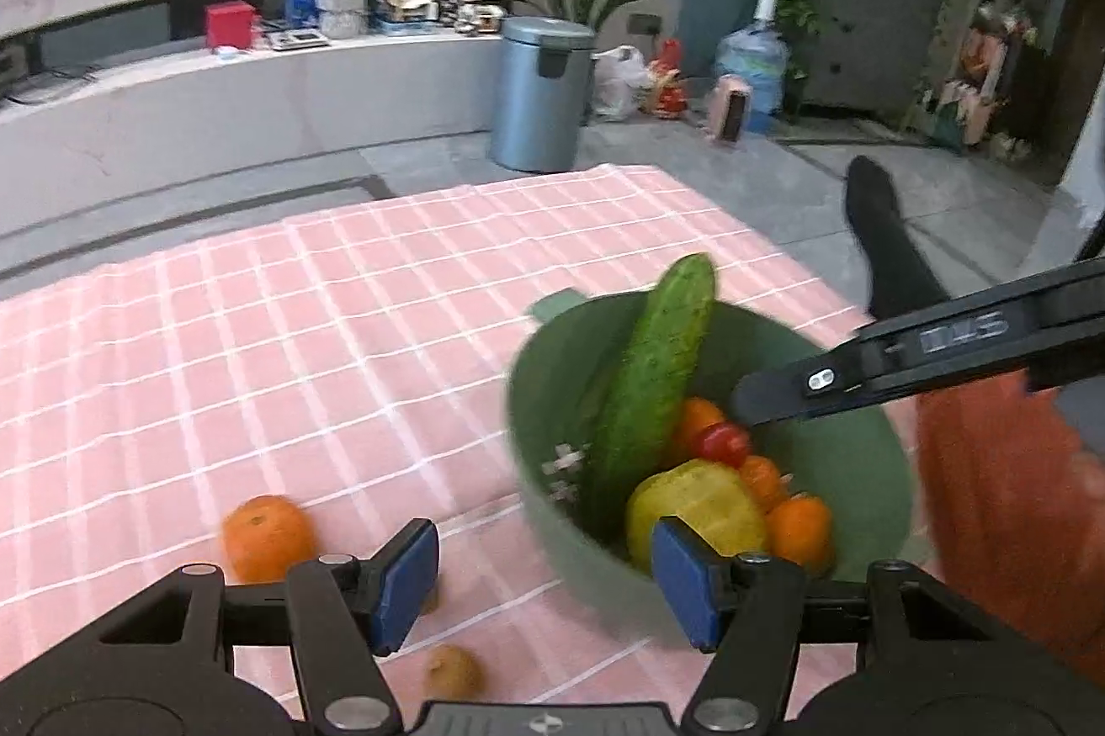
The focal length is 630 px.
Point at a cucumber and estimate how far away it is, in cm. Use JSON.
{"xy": [656, 391], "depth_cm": 29.4}
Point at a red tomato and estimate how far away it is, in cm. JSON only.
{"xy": [720, 442], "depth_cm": 29.2}
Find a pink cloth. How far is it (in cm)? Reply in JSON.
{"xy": [205, 357], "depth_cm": 36.4}
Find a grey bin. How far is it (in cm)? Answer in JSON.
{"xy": [542, 92], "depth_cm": 146.4}
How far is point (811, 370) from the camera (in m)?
0.195
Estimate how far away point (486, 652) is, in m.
0.254
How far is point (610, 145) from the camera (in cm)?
187.7
